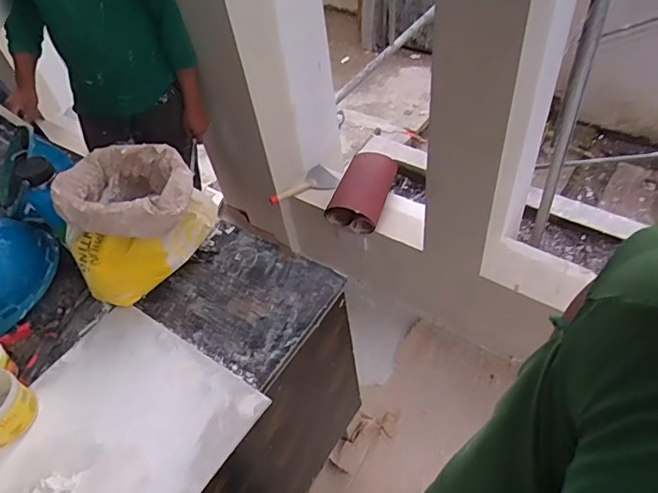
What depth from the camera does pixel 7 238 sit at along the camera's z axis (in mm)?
1044

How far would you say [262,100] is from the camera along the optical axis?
161.6cm

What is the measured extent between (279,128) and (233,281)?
2.654 ft

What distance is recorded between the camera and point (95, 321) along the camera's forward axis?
3.409ft

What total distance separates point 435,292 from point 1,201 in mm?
1318

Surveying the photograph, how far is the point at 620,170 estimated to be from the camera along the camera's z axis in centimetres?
245.7

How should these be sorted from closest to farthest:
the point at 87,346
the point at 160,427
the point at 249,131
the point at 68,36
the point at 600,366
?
the point at 600,366 < the point at 160,427 < the point at 87,346 < the point at 68,36 < the point at 249,131

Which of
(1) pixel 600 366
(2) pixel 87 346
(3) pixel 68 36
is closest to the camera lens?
(1) pixel 600 366

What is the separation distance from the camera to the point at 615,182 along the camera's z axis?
8.121ft

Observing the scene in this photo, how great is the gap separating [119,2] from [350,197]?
86.3 centimetres

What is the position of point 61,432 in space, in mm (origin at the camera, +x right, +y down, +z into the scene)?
(-464, 324, 860)

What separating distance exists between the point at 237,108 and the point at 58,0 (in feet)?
1.864

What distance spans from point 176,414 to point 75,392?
0.677 feet

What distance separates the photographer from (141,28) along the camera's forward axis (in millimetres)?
1437

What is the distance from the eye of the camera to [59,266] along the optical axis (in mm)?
1130

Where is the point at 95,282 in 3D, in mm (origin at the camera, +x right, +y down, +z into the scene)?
(-480, 75, 1018)

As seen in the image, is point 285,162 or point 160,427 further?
point 285,162

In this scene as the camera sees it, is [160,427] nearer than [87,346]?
Yes

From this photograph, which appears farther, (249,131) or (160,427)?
(249,131)

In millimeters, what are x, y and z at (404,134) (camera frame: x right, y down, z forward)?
(383, -570, 2527)

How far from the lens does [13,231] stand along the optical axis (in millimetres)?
1056

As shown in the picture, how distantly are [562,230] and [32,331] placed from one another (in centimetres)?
176.7

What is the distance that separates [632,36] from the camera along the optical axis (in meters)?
1.872
